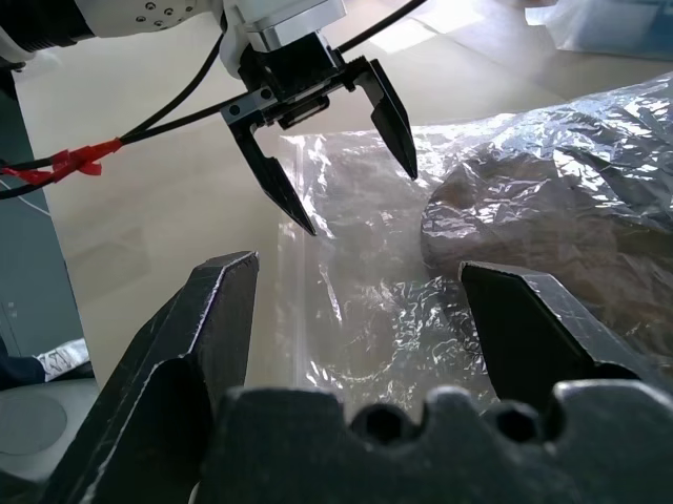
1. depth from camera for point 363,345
Maybe 0.192 m.
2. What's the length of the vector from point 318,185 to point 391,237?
Estimated: 0.065 m.
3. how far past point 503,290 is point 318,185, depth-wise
Estimated 0.183 m.
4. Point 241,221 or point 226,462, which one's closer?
Point 226,462 sits closer.
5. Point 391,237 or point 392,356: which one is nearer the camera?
The closer one is point 392,356.
